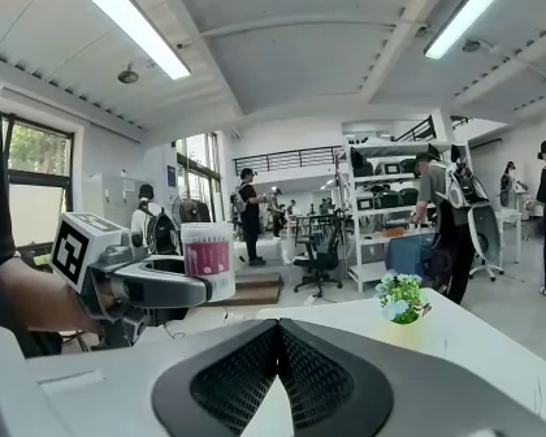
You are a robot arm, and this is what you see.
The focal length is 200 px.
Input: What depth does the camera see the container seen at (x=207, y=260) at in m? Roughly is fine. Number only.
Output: 0.2
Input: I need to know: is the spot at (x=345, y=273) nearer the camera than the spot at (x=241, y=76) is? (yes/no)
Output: No.
